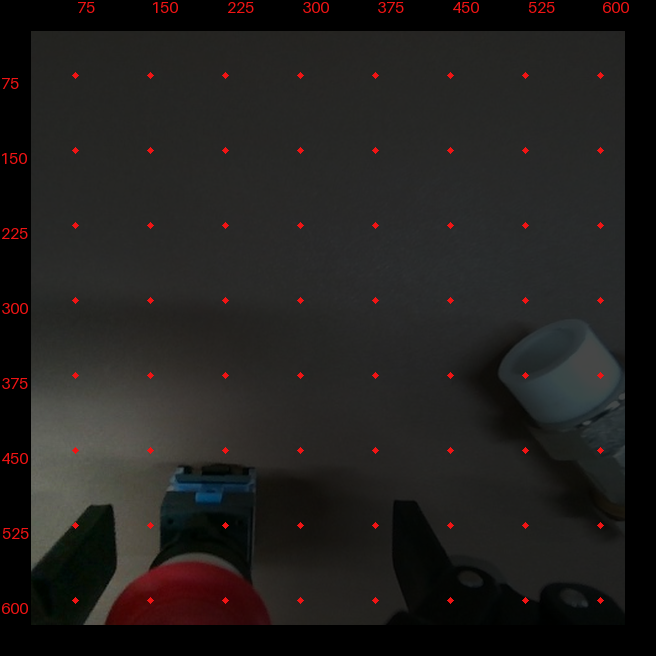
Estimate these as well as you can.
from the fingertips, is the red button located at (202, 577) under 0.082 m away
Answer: yes
